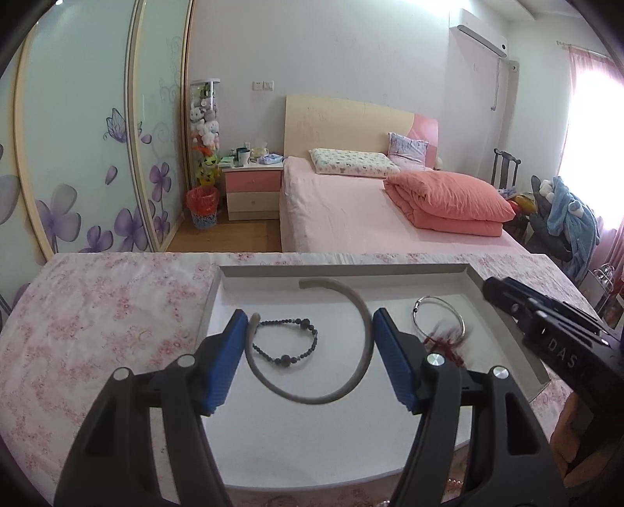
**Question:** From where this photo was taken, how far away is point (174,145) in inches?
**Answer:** 60.3 in

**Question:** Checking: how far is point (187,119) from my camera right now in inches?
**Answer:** 61.8 in

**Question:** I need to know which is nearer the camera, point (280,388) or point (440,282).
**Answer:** point (280,388)

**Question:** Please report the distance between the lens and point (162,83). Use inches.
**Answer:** 43.5 in

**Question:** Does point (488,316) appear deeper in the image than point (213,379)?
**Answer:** yes

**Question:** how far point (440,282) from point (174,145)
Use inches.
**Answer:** 78.4 in

